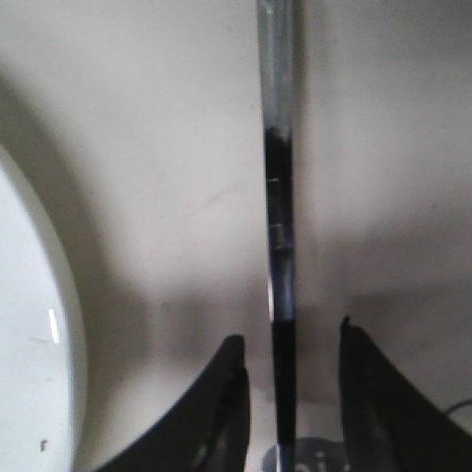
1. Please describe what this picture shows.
A close view shows a long, narrow, shiny object positioned upright in the frame between two dark gripper fingers, with part of a white, round-edged object at the left, all against a pale surface.
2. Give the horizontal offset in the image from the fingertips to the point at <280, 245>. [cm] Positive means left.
0.4
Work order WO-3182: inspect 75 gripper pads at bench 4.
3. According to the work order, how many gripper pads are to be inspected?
The work order calls for 75 gripper pads to be inspected.
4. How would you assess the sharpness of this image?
The image is rather soft and blurry, with little fine detail.
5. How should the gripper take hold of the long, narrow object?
It should close its fingers gently on the two long sides of the object.
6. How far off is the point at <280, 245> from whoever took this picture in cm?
12.8
